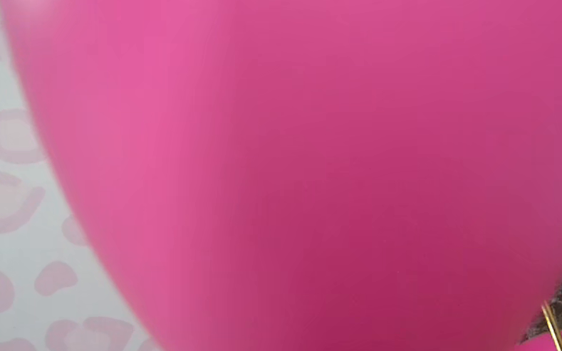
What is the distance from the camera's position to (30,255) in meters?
0.50

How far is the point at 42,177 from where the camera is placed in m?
0.51

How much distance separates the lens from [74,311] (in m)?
0.51

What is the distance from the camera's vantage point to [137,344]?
530 mm

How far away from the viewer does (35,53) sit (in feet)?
0.20

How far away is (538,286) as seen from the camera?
60mm

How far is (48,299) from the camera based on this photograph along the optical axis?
50.7 cm
